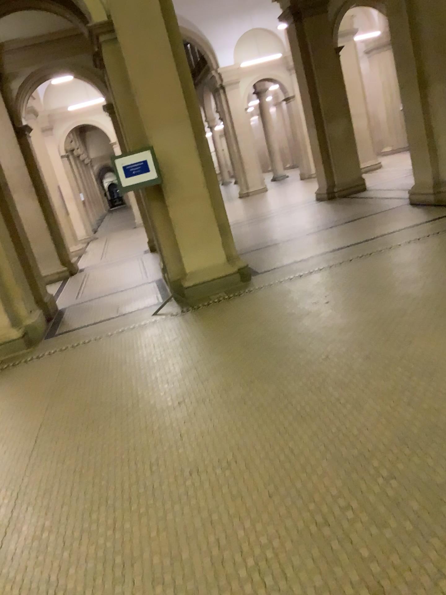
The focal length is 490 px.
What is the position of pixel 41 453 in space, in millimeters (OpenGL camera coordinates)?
(-1125, -1014, -3082)

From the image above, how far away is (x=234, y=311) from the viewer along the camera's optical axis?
4949mm

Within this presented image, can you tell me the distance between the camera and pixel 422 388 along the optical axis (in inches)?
105

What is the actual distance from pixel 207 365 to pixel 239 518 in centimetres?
179

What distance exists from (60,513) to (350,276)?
139 inches

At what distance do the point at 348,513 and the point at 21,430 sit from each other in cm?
247

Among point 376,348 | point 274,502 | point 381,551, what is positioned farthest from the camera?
point 376,348

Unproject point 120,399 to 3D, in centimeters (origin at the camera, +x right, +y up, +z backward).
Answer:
(-73, -79, -359)

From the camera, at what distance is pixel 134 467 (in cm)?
266

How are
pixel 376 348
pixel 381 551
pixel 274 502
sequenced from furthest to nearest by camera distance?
pixel 376 348 → pixel 274 502 → pixel 381 551

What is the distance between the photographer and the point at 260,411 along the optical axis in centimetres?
290

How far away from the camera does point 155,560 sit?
1972 millimetres

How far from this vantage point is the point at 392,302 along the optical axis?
159 inches

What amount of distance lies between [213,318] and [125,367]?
1.09m

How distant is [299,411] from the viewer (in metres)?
2.79

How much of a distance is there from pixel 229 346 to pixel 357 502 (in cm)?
217

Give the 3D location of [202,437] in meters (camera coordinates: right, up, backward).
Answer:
(-0.11, -0.83, -2.79)

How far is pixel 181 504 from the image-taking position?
7.42 ft

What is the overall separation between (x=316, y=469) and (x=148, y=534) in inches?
31.2

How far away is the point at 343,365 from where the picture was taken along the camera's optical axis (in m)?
3.19

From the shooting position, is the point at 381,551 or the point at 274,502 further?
the point at 274,502
